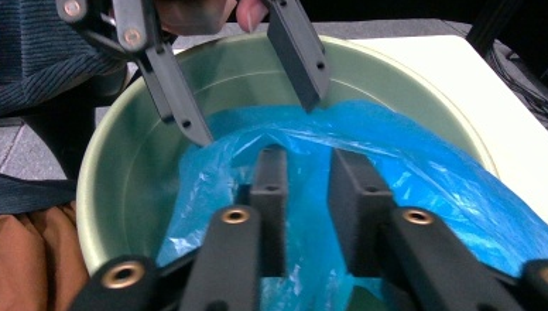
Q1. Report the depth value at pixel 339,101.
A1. Roughly 245mm.

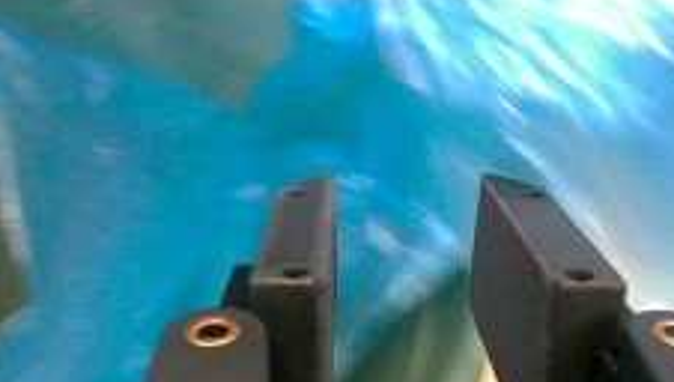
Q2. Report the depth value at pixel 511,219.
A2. Roughly 90mm.

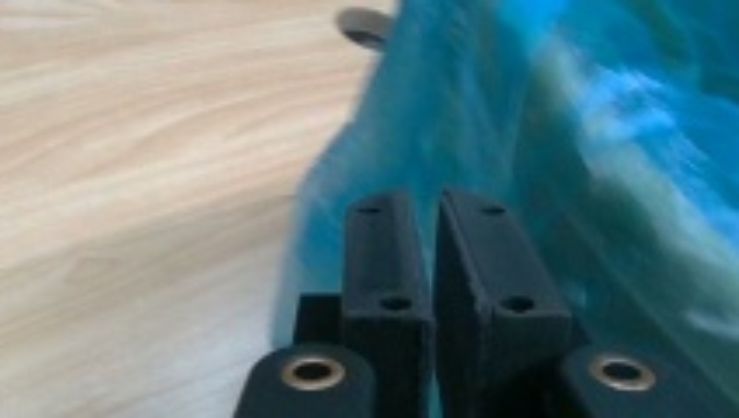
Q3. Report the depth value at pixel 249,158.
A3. Roughly 372mm.

